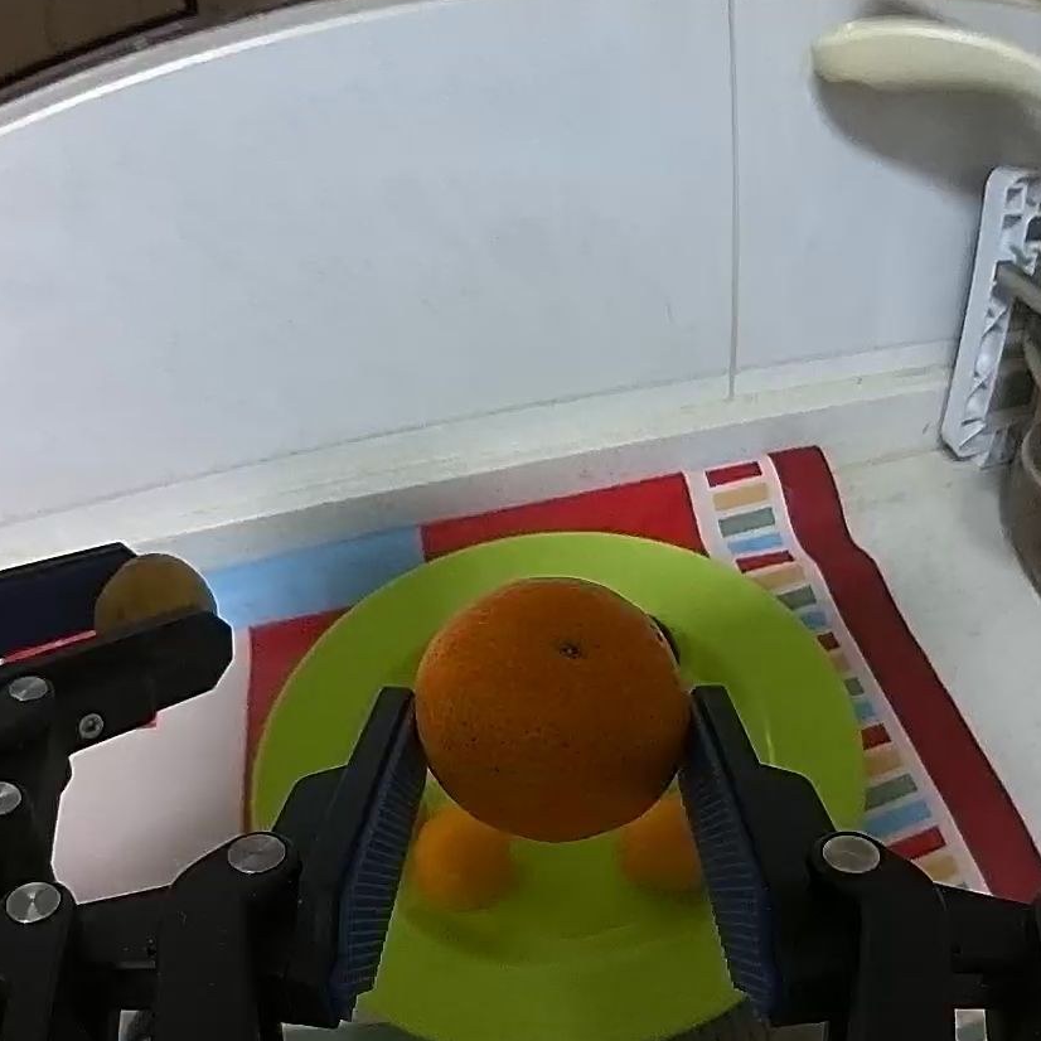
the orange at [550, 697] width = 3.9 cm
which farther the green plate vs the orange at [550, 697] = the green plate
